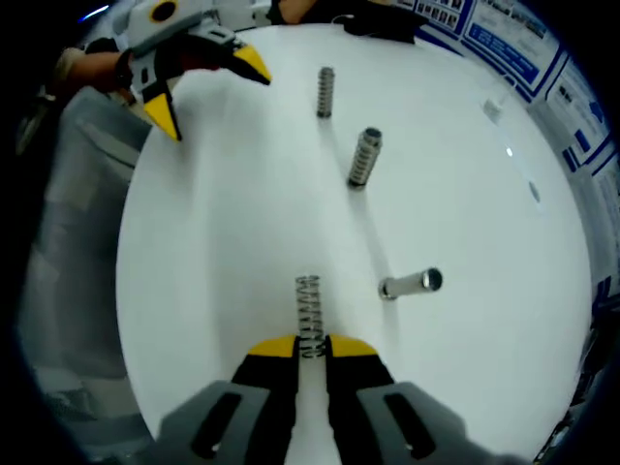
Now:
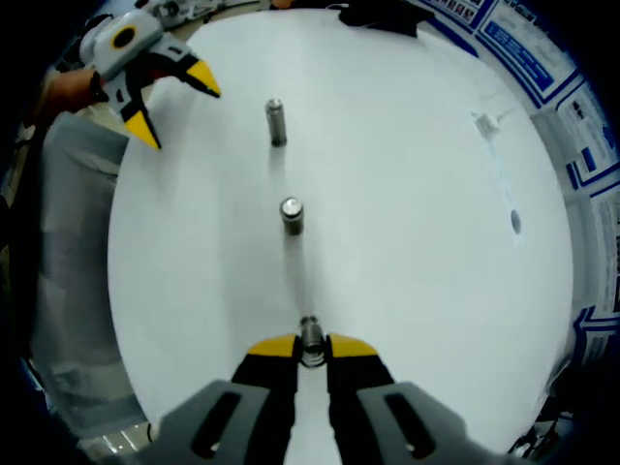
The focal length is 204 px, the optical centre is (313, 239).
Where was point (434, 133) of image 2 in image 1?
[453, 116]
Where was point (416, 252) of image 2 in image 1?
[468, 209]
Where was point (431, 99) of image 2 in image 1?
[442, 91]
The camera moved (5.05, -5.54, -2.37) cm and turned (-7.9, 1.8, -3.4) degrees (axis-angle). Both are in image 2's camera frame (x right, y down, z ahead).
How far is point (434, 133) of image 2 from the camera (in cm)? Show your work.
In image 1: (453, 116)
Lens distortion: too large to triangulate
Depth by eye: about 21.3 cm
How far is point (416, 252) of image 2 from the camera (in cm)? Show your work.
In image 1: (468, 209)
Lens distortion: too large to triangulate
Depth by eye: about 18.2 cm
